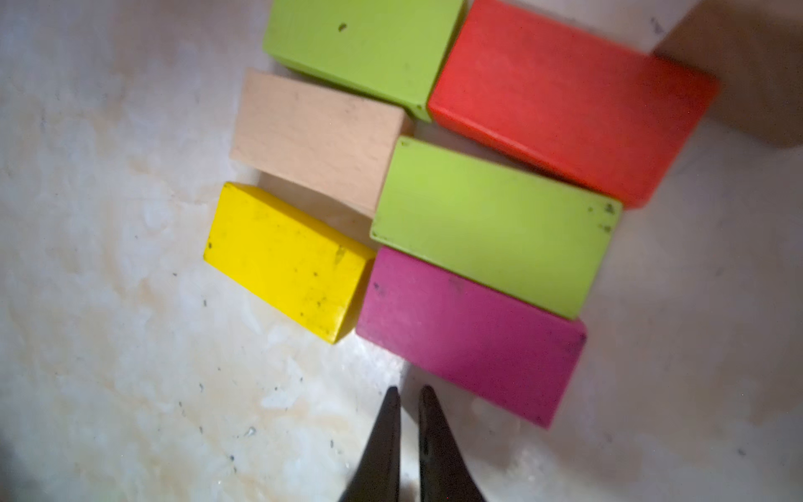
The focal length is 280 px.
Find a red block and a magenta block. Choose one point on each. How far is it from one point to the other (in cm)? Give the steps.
Red block: pixel (595, 110), depth ≈ 6.8 cm
Magenta block: pixel (469, 333), depth ≈ 8.1 cm
Difference across the image ≈ 6.1 cm
Depth difference = 8.1 - 6.8 = 1.3 cm
Total distance = sqrt(difference across the image^2 + depth difference^2) = sqrt(6.1^2 + 1.3^2) = 6.2 cm
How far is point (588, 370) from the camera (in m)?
0.09
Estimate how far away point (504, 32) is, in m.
0.07
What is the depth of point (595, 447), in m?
0.09
